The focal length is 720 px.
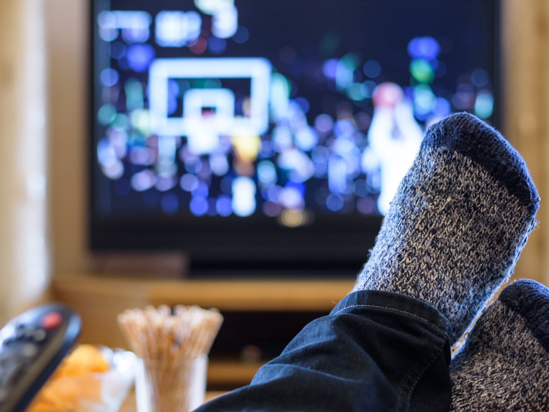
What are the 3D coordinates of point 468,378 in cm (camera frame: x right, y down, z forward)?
(18, 16, 66)

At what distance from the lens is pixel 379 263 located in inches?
28.4

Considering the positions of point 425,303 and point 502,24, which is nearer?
point 425,303

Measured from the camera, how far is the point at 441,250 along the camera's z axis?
0.74 meters

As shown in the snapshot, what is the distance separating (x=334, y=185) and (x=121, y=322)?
1.31 meters

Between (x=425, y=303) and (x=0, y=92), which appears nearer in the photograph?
(x=425, y=303)

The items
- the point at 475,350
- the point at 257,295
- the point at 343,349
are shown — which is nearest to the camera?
the point at 343,349

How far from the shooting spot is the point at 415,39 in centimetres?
195

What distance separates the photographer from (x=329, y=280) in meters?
1.83

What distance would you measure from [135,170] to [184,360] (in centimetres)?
135

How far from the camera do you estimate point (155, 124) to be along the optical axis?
76.7 inches

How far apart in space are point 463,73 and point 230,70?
629 millimetres

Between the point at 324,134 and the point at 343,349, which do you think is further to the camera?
the point at 324,134

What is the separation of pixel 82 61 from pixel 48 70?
0.33 feet

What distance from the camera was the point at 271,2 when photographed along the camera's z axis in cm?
195

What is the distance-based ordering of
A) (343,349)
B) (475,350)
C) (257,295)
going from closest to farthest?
(343,349) → (475,350) → (257,295)

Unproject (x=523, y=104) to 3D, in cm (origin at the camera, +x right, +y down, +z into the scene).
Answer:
(69, -28, 198)

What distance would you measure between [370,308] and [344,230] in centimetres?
138

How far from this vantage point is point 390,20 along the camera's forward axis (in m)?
1.95

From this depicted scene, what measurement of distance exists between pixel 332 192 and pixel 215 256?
1.20ft

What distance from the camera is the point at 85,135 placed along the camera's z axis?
2.03 meters

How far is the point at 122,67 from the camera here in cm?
196

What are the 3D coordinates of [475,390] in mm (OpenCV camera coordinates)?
(177, 163, 641)
